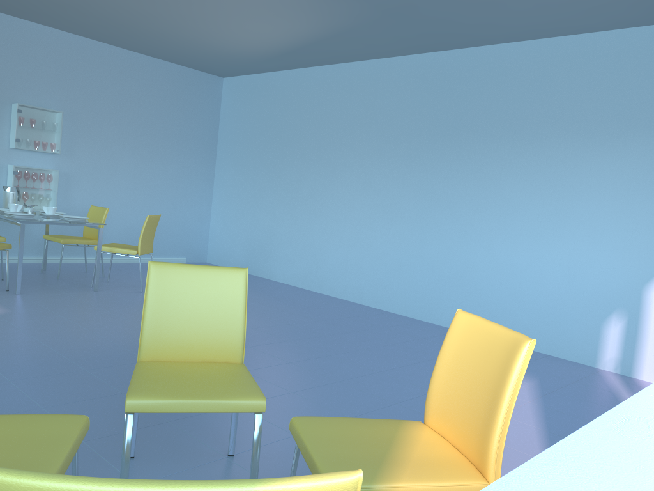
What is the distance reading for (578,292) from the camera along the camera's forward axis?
417 cm

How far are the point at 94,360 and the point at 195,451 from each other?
1199mm

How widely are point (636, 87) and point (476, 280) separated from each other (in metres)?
1.87

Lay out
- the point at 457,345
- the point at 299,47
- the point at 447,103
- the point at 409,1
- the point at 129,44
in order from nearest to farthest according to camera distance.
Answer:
1. the point at 457,345
2. the point at 409,1
3. the point at 447,103
4. the point at 299,47
5. the point at 129,44

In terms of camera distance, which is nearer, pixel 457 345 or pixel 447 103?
pixel 457 345

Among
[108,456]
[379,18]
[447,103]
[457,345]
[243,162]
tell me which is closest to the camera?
[457,345]

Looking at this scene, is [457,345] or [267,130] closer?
[457,345]

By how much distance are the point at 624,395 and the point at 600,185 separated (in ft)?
5.12

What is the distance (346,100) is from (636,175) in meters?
3.01

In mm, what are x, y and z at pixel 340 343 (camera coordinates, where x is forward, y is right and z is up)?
(3979, 96, -689)

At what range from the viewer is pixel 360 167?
5.76 metres

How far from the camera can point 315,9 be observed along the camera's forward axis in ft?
14.9

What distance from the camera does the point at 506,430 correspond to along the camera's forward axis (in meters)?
1.28

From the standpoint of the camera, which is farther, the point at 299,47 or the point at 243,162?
the point at 243,162

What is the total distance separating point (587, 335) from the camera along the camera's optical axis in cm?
412

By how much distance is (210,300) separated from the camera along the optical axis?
1974mm

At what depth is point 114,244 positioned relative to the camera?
5.30 metres

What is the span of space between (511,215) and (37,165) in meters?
4.84

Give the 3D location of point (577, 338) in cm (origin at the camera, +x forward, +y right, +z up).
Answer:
(417, 184, -68)

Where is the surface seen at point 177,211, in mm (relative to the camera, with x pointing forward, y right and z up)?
(7337, -1940, 434)

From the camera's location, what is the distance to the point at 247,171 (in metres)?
7.15

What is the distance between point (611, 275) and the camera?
4041 millimetres

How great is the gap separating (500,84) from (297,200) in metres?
2.57
